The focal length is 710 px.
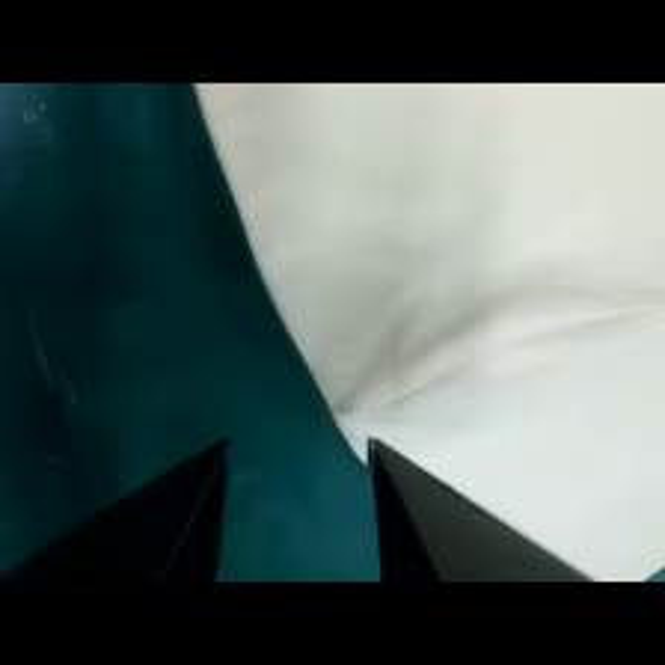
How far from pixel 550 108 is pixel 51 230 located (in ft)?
0.447

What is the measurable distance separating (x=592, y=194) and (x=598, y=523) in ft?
0.440

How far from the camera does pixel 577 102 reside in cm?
20.0

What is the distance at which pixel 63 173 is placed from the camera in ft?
0.530

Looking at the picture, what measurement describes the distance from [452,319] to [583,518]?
112 mm

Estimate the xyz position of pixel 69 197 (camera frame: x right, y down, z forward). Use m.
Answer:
(-0.055, -0.034, 0.164)

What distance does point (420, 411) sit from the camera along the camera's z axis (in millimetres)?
228

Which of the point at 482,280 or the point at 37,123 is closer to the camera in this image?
the point at 37,123

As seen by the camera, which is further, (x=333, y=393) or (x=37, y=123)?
(x=333, y=393)

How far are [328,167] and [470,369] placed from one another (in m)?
0.084

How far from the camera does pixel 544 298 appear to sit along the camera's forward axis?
0.226 meters

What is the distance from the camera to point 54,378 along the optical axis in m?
0.183

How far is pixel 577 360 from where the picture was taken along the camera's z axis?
0.241 meters

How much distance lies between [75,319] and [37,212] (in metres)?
0.028

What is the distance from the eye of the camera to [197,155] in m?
0.170

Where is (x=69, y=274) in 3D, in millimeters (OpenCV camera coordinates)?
(-58, -17, 172)

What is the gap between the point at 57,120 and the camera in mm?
157

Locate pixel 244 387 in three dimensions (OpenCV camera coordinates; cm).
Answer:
(-1.8, 1.2, 20.2)

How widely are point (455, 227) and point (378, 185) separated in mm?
29

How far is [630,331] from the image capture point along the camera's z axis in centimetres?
24.5

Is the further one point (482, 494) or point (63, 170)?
point (482, 494)
